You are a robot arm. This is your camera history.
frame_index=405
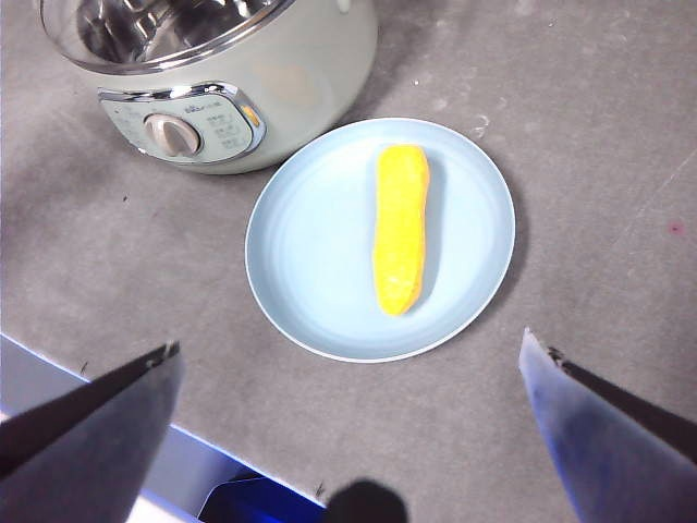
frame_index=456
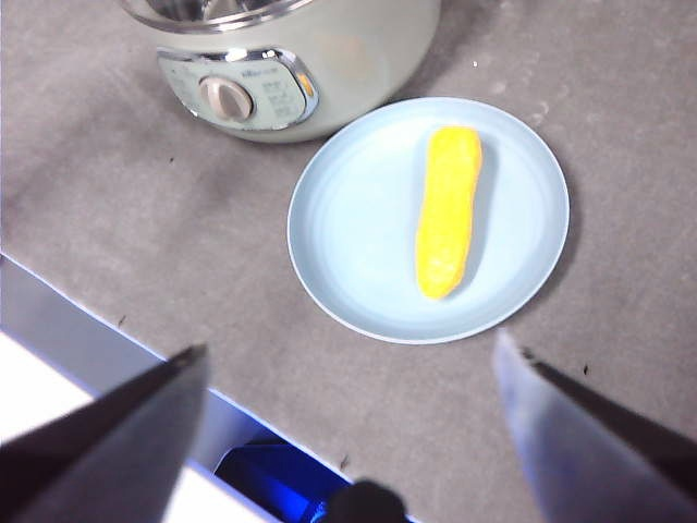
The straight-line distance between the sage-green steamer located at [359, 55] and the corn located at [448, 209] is 5.1 in.
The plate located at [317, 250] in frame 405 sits 15.1 in from the camera.
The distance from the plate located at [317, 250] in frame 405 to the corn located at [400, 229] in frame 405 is 3.0 in.
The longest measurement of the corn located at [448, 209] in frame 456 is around 4.9 in.
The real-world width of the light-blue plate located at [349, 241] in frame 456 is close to 7.9 in.
